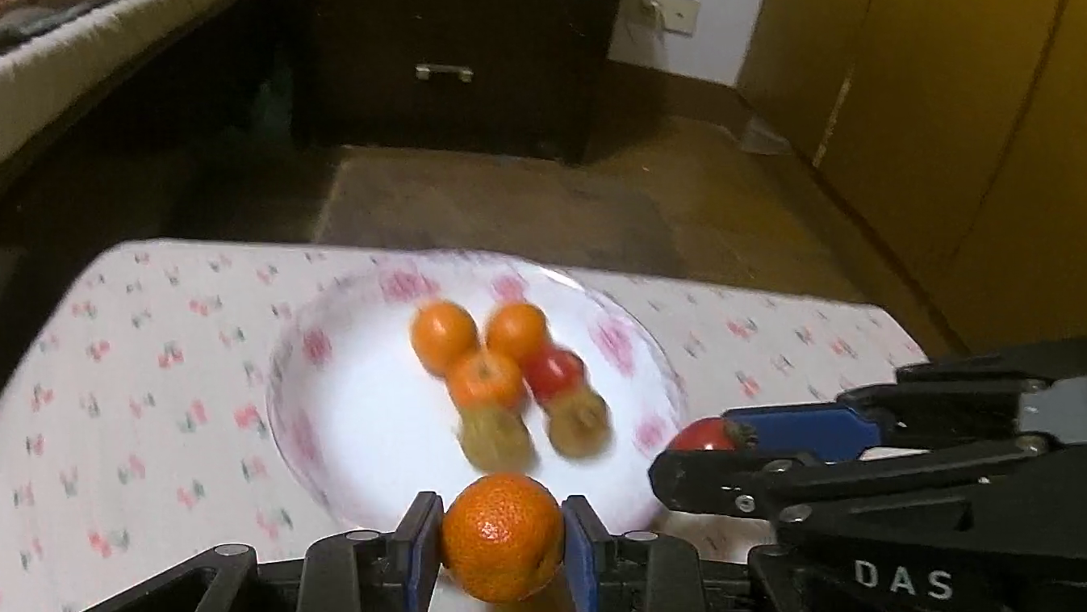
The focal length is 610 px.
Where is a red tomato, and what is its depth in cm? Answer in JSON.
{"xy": [554, 370], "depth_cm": 27.5}
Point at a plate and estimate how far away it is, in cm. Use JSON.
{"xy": [366, 429], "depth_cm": 26.3}
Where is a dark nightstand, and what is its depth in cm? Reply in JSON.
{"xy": [456, 17], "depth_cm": 86.5}
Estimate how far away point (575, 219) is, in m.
0.458
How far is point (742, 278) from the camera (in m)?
0.919
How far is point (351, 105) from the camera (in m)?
0.956
